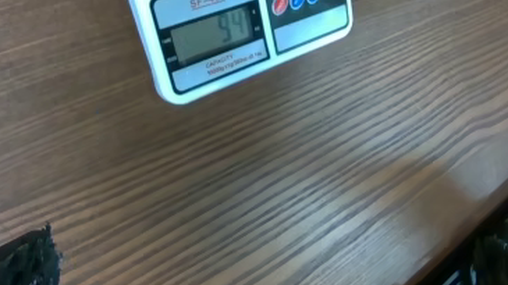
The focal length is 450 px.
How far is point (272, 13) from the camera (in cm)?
28.1
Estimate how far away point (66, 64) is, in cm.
23.2
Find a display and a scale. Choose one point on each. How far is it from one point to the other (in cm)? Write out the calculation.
Display: pixel (219, 32), depth ≈ 26.1 cm
Scale: pixel (241, 6), depth ≈ 26.7 cm
Difference in the image plane ≈ 2.1 cm
Depth difference = 26.7 - 26.1 = 0.6 cm
Total distance = √(difference in the image plane² + depth difference²) = √(2.1² + 0.6²) = 2.2 cm
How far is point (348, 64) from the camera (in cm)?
34.6
